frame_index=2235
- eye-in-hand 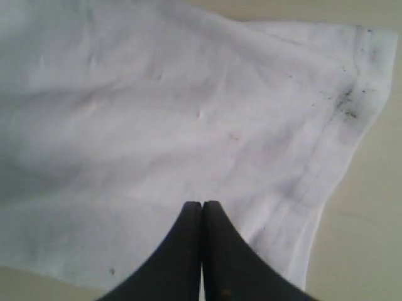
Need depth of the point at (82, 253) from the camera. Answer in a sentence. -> The camera is separated from the point at (82, 253) by 20.0 centimetres.
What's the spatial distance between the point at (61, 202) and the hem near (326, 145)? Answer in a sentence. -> Measured in 3D, the distance from the point at (61, 202) to the hem near (326, 145) is 17.1 centimetres.
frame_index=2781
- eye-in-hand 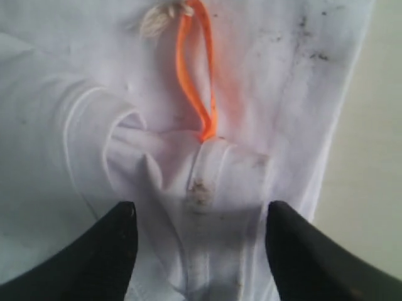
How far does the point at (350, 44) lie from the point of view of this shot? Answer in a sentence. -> The picture puts the point at (350, 44) at a depth of 11.1 centimetres.
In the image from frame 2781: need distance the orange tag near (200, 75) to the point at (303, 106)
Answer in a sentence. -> Measured in 3D, the distance from the orange tag near (200, 75) to the point at (303, 106) is 4.2 centimetres.
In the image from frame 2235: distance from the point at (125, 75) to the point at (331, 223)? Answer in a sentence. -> The 3D distance between the point at (125, 75) and the point at (331, 223) comes to 15.4 centimetres.
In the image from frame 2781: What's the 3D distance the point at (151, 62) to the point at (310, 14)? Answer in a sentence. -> The vector from the point at (151, 62) to the point at (310, 14) has a length of 6.4 centimetres.
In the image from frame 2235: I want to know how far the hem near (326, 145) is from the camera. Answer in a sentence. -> The distance from the camera to the hem near (326, 145) is 18.3 centimetres.
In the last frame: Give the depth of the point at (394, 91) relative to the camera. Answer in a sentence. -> The distance from the camera to the point at (394, 91) comes out to 11.2 centimetres.
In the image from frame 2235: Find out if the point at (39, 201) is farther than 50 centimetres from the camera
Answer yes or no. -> No.
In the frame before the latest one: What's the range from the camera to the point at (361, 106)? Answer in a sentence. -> From the lens, the point at (361, 106) is about 18.2 centimetres away.
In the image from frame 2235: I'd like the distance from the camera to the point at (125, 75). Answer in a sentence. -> The camera is separated from the point at (125, 75) by 20.1 centimetres.
